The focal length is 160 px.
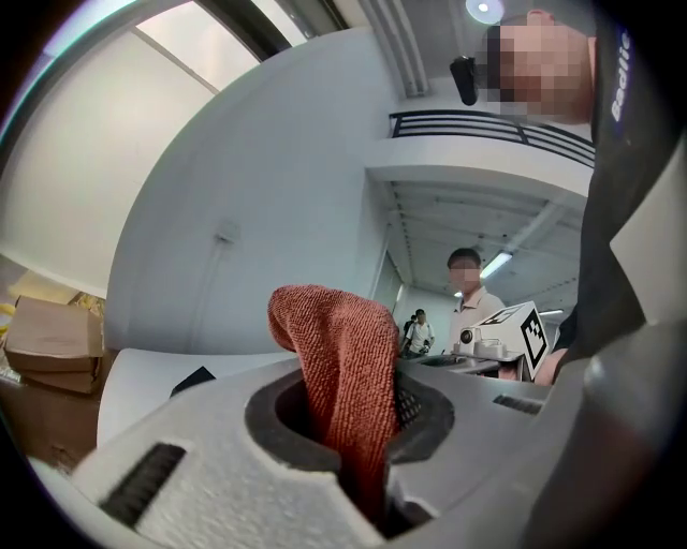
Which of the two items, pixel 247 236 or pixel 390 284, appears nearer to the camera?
pixel 247 236

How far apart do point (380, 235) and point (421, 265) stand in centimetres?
210.9

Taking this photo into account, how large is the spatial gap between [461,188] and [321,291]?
1.97 meters

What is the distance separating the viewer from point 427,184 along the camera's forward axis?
1518 millimetres

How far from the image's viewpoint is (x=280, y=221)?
79.2 cm

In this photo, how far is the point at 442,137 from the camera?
3.364ft

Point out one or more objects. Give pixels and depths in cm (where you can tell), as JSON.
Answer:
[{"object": "phone", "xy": [190, 381]}, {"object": "cloth", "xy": [337, 323], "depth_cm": 8.5}]

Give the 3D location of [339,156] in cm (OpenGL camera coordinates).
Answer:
(-3.5, 89.1, -105.3)

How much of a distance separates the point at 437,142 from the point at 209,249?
5.800 feet

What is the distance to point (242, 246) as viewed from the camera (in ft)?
2.12

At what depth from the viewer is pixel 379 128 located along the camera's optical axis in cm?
146.5

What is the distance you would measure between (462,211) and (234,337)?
2431 millimetres

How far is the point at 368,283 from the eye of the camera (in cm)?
202.5

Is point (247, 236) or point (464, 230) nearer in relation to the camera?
point (247, 236)

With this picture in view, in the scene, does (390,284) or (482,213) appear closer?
(482,213)

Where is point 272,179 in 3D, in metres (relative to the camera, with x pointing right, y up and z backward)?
(-0.353, 0.466, -0.686)

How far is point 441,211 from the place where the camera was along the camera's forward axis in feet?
5.93

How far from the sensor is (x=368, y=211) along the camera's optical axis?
1.62 meters
